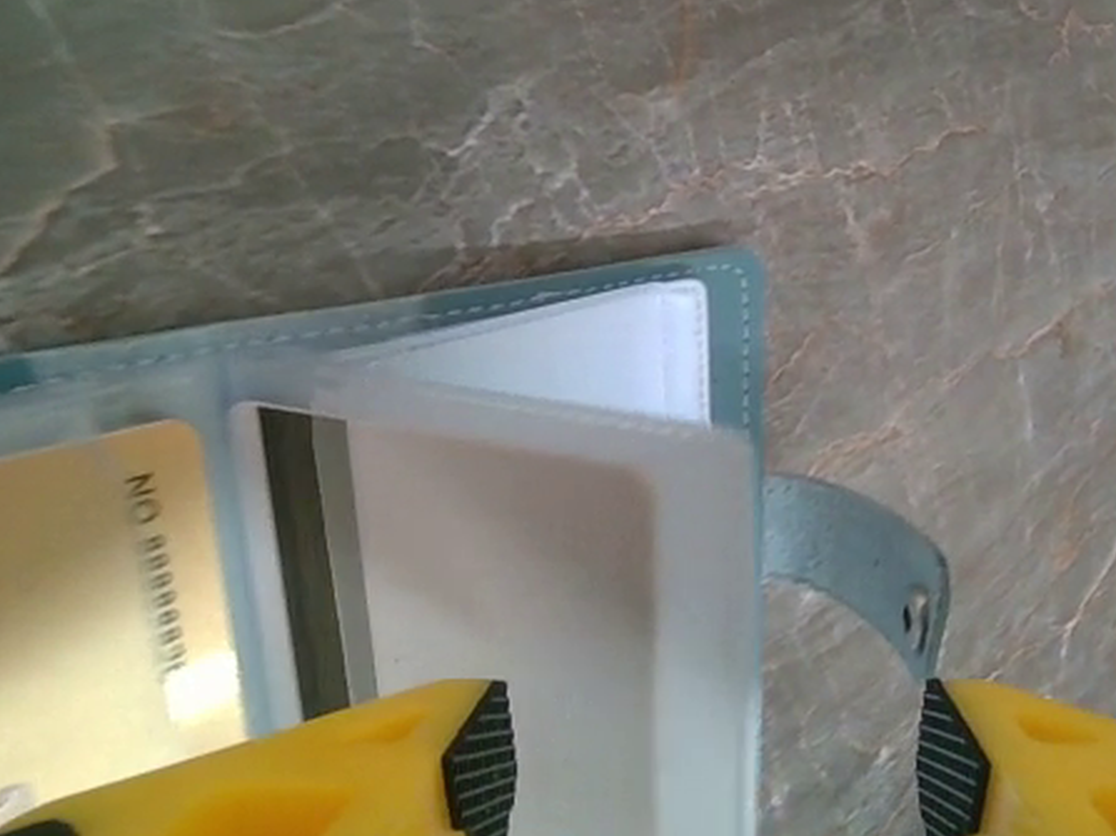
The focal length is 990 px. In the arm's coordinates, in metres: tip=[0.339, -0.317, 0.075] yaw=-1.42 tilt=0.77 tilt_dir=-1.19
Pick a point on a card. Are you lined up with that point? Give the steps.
Card: pixel (73, 627)
Going straight down, the gripper lands at: (418, 524)
Offset right in the image ≈ -0.043 m
Offset up in the image ≈ 0.006 m (measured parallel to the ground, though from here the point appears below the landing spot)
Image right, in the arm's axes = (cos(yaw), sin(yaw)) = (cos(-1.42), sin(-1.42)) = (0.150, -0.989)
Image up, in the arm's axes = (-sin(yaw), cos(yaw)) = (0.989, 0.150)
Move = offset right * image right + offset up * image up = -0.043 * (0.150, -0.989) + 0.006 * (0.989, 0.150) = (-0.001, 0.043) m
Target = tip + move = (0.339, -0.317) + (-0.001, 0.043) = (0.338, -0.274) m
Distance to move = sqrt((-0.001)^2 + 0.043^2) = 0.043 m
Lined up (within 0.02 m)? 0.043 >= 0.02, so no
